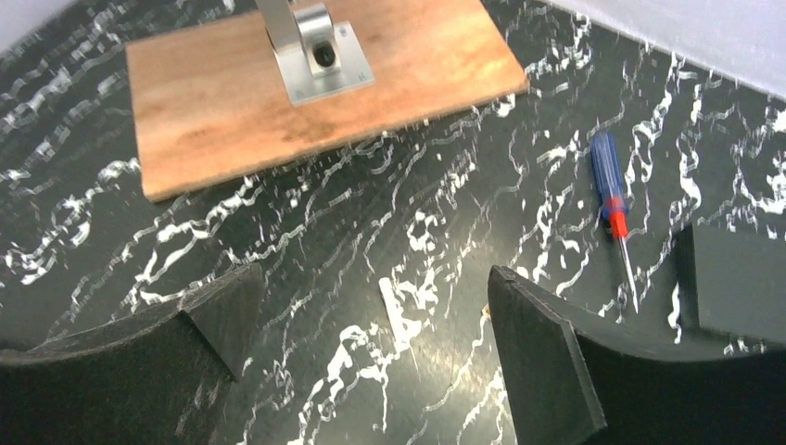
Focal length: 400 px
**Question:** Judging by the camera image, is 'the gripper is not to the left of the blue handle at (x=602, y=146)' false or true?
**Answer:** false

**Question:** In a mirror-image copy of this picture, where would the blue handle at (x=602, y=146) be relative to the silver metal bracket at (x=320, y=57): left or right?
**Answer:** left

